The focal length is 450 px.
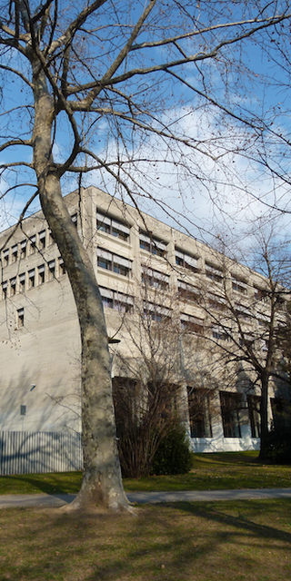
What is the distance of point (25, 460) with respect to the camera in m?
19.9

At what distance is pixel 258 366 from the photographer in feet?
75.9

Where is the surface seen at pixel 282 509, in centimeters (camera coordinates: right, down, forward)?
(216, 347, 712)

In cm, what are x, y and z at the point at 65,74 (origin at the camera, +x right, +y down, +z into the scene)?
(-145, -389, 813)

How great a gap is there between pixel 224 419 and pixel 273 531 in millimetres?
33562

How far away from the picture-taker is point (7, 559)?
15.1ft

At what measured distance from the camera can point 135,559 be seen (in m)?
4.61

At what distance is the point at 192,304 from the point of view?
85.8ft

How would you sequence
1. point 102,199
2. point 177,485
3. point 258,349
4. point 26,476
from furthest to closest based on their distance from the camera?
point 102,199 → point 258,349 → point 26,476 → point 177,485

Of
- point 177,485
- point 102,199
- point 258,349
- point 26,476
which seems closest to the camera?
point 177,485

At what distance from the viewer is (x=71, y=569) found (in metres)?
4.33

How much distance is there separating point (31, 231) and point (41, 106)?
26.0 m

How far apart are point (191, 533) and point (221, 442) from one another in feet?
104

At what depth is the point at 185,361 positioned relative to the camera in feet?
96.9

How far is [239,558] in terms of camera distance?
15.4ft

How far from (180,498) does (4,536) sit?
3.95 m

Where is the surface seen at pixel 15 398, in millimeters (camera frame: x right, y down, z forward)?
(-8909, 7357, 30812)

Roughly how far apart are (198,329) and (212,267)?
4.00 m

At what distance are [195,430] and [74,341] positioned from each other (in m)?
13.4

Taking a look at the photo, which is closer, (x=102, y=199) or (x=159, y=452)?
(x=159, y=452)

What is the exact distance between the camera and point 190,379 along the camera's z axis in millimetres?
27453

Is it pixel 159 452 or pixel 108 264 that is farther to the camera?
pixel 108 264

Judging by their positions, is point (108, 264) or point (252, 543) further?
point (108, 264)
